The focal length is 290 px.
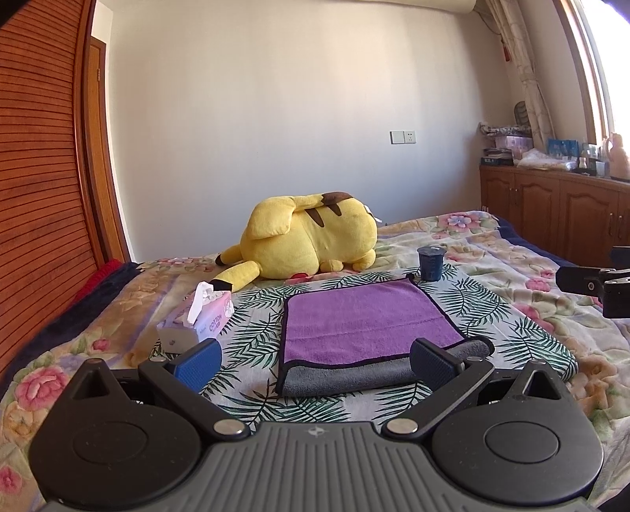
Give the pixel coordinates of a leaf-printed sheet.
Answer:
(252, 334)

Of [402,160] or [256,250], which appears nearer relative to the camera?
[256,250]

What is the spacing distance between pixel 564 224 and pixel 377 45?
5.112 ft

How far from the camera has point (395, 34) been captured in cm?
142.6

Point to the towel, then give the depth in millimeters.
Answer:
[366, 320], 511 millimeters

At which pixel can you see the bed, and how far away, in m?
(512, 283), 0.609 m

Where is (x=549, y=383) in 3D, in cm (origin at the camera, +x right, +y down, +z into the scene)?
(7.5, 3.6, 6.8)

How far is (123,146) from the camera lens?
5.043 ft

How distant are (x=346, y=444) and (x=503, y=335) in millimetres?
463

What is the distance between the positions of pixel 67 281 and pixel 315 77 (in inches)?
66.61

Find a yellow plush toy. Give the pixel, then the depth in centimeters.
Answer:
(306,244), 79.0 centimeters

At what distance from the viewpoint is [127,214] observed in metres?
1.70

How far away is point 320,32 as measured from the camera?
141.0 cm

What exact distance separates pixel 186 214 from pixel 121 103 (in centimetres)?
98.3

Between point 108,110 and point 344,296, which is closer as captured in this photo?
point 344,296

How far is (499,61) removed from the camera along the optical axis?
1.47 meters

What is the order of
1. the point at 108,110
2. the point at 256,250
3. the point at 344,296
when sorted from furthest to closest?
the point at 108,110 → the point at 256,250 → the point at 344,296

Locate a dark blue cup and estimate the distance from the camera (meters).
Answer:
(431,262), 0.624 meters

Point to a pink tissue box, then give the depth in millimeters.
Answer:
(203, 320), 467 millimeters

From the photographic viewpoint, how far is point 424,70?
1.53 meters

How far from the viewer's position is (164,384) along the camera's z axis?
7.5cm

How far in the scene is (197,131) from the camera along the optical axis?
5.189ft

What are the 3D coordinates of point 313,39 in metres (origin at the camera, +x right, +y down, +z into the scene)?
(-0.032, -1.481, 1.426)
